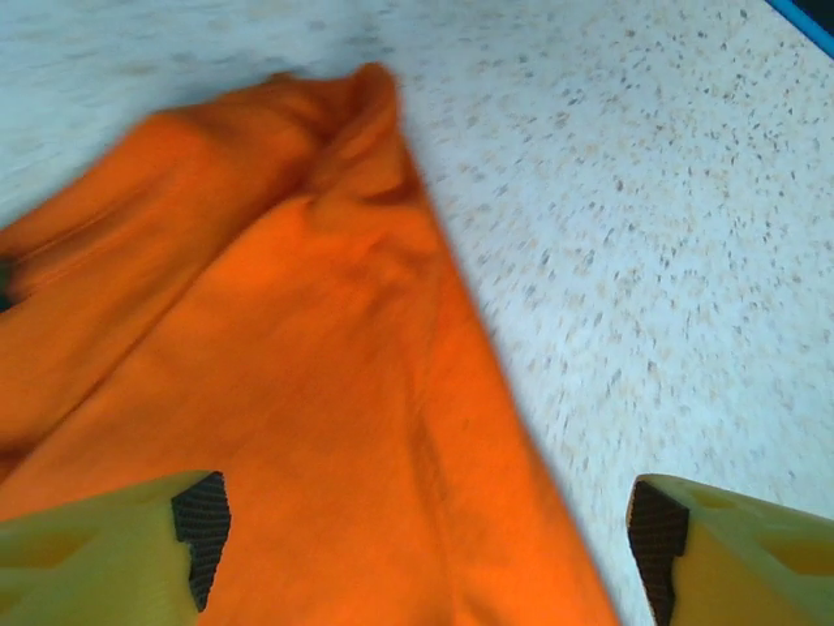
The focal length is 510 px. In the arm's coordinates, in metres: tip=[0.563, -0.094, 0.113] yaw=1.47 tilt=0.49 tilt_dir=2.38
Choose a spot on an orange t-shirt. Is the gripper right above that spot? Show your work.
Orange t-shirt: at (244, 307)
Spot straight below the gripper: (345, 385)
Error right in the image ≈ -0.033 m
Error up in the image ≈ 0.029 m
Image right, in the arm's axes = (cos(yaw), sin(yaw)) = (cos(1.47), sin(1.47)) = (0.101, 0.995)
Image up, in the arm's axes = (-sin(yaw), cos(yaw)) = (-0.995, 0.101)
Move = error right × image right + error up × image up = -0.033 × (0.101, 0.995) + 0.029 × (-0.995, 0.101) = (-0.032, -0.030) m
Target = tip + move = (0.563, -0.094) + (-0.032, -0.030) = (0.531, -0.124) m
Length of the move = √((-0.032)² + (-0.030)²) = 0.044 m
Lined up (within 0.02 m)? 0.044 ≥ 0.02, so no
